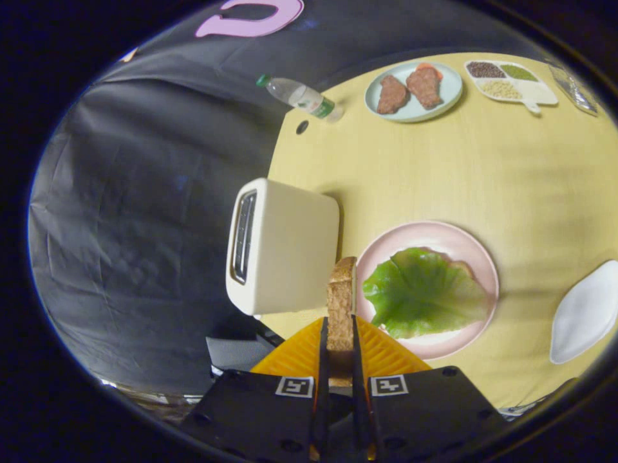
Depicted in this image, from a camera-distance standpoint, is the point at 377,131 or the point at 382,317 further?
the point at 377,131

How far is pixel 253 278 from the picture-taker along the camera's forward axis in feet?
0.851

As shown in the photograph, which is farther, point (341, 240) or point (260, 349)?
point (260, 349)

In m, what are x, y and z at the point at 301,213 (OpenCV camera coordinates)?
(-0.011, -0.030, 0.313)

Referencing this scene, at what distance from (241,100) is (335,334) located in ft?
3.243

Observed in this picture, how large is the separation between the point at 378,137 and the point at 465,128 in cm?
16.5

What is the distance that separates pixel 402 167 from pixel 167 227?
31.02 inches

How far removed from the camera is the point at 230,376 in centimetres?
6.4

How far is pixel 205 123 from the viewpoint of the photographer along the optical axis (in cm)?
67.0

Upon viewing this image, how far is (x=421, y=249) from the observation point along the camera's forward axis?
244 mm

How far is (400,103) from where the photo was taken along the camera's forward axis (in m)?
0.295

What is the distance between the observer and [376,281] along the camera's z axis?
0.275 m

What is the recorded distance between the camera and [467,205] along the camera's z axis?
213 mm

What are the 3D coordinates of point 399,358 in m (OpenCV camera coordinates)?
(0.042, 0.072, 0.079)

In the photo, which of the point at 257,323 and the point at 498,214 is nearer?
the point at 498,214

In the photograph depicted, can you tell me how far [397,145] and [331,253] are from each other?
0.798ft

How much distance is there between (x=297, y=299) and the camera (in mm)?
302
